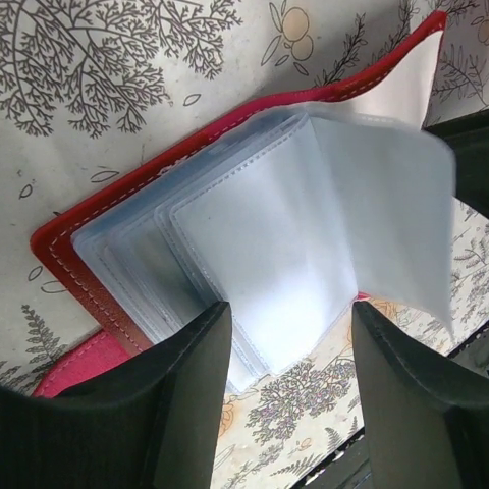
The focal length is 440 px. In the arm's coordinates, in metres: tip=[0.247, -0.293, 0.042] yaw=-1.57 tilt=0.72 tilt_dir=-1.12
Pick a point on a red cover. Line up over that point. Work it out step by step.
Red cover: pixel (98, 350)
Spot straight below the gripper: (268, 283)
Offset right in the picture ≈ -0.059 m
Offset up in the picture ≈ -0.010 m
Picture right, in the arm's axes = (cos(yaw), sin(yaw)) = (cos(-1.57), sin(-1.57)) = (0.001, -1.000)
Picture up, in the arm's axes = (-sin(yaw), cos(yaw)) = (1.000, 0.001)
Move = offset right · picture right + offset up · picture up = -0.059 · (0.001, -1.000) + (-0.010) · (1.000, 0.001) = (-0.010, 0.059) m
Goal = tip + move = (0.247, -0.293) + (-0.010, 0.059) = (0.237, -0.234) m
Distance to move = √((-0.010)² + 0.059²) = 0.060 m
Lined up to begin with (within 0.02 m)? 0.060 ≥ 0.02, so no
